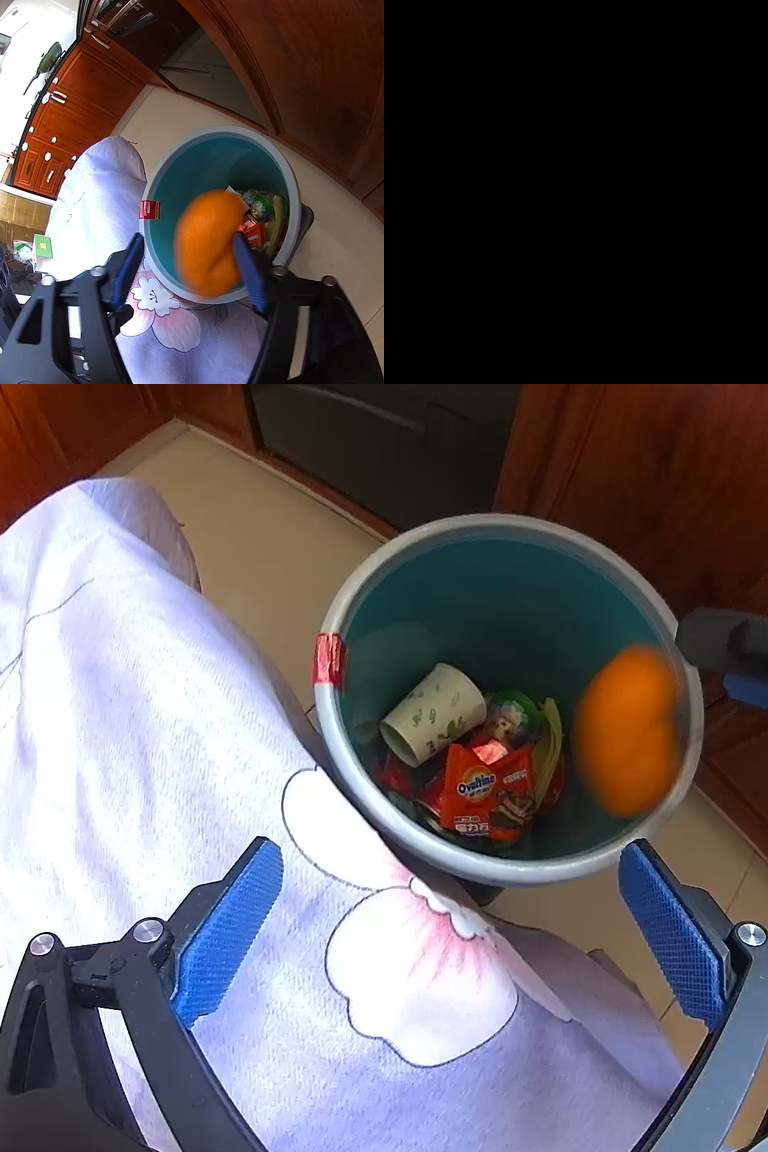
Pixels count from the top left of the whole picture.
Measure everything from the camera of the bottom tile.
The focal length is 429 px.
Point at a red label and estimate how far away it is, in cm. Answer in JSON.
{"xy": [330, 662], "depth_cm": 22.0}
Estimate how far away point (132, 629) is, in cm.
15.6
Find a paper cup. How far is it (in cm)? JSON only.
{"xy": [434, 714], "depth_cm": 37.6}
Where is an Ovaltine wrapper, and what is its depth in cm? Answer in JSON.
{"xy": [489, 790], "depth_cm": 35.5}
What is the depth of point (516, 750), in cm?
38.1
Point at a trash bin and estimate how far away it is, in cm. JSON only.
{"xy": [507, 623], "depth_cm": 35.6}
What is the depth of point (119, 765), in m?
0.134
